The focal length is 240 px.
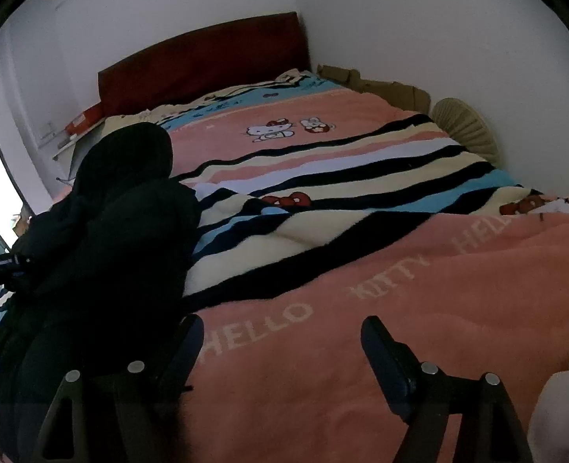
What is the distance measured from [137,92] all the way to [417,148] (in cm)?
171.0

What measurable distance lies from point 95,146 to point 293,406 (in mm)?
713

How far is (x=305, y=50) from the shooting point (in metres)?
1.346

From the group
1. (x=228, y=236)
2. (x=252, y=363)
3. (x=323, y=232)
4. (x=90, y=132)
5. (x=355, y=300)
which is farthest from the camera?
(x=90, y=132)

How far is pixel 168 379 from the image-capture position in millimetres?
65

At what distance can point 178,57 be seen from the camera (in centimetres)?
119.2

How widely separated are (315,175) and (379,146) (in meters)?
0.178

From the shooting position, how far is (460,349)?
0.437 ft

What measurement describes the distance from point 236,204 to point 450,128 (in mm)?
587

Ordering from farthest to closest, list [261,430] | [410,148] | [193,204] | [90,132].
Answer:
[90,132] > [410,148] > [193,204] > [261,430]

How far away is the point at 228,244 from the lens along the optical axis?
0.287 m

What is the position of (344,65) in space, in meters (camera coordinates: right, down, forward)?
(0.305, -0.857, 0.999)

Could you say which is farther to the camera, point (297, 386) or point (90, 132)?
point (90, 132)

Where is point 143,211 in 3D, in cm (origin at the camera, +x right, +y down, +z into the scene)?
(-20.1, -3.3, 30.4)

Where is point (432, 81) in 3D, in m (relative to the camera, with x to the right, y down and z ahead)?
(0.430, -0.453, 0.516)

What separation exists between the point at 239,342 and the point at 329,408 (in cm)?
9.0

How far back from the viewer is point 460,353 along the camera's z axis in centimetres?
13.1

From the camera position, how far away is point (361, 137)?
54.4 cm

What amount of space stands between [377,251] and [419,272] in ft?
0.164

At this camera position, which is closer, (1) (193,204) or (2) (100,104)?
(1) (193,204)

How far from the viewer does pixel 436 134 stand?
0.455 metres

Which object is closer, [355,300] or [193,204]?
[355,300]

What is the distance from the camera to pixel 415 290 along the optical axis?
0.201 metres
